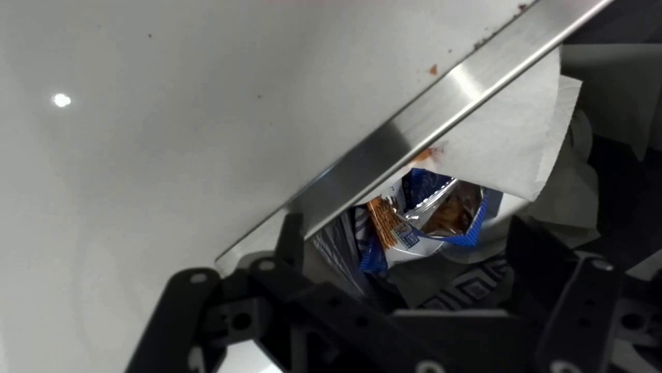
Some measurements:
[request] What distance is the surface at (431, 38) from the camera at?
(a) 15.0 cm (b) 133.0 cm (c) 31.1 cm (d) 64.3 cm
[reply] a
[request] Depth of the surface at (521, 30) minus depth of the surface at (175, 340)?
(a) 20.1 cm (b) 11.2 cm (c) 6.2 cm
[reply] c
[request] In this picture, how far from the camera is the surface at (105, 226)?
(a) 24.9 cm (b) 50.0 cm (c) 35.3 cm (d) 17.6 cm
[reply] d
